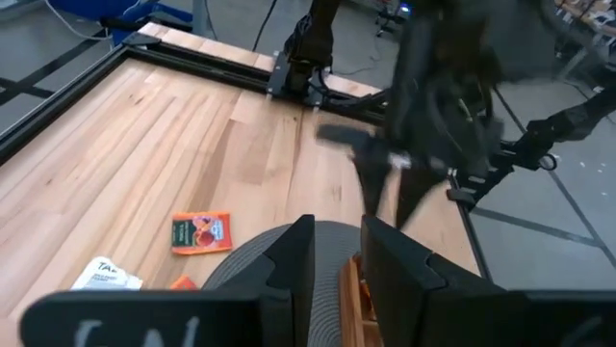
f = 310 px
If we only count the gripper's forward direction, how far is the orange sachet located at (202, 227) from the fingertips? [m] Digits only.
0.277

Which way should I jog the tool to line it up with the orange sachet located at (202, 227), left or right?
left

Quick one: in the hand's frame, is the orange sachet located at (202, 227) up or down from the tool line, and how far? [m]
down by 0.155

